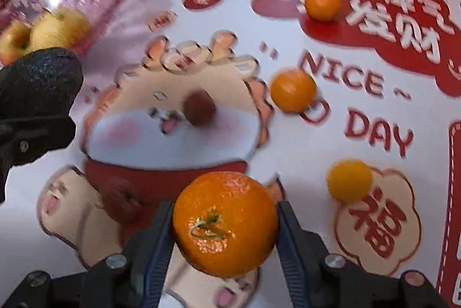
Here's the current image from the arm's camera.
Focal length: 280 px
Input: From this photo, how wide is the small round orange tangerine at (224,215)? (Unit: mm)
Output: It's about 39mm across.
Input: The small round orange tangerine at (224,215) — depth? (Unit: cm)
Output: Close to 9.4cm.
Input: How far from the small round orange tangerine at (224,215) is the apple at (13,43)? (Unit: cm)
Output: roughly 33.0cm
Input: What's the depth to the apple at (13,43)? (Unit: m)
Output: Depth: 0.250m.
